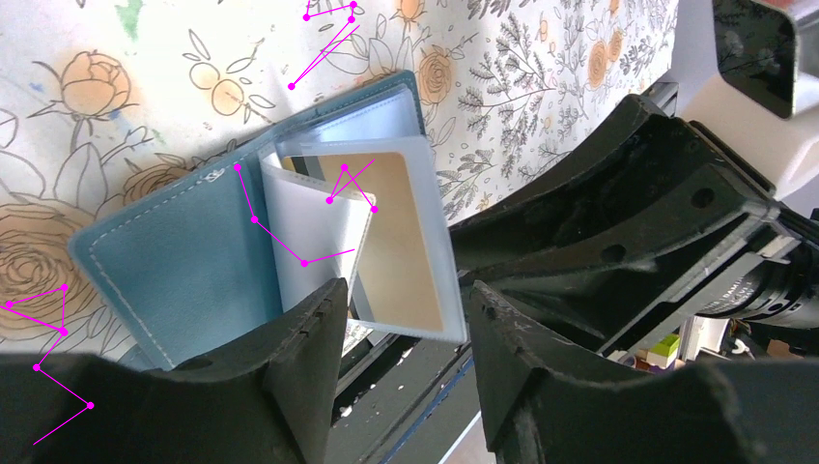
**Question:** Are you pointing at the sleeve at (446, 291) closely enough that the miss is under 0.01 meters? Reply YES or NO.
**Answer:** NO

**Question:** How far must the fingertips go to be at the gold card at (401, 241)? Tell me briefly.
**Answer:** The fingertips are 0.018 meters from the gold card at (401, 241).

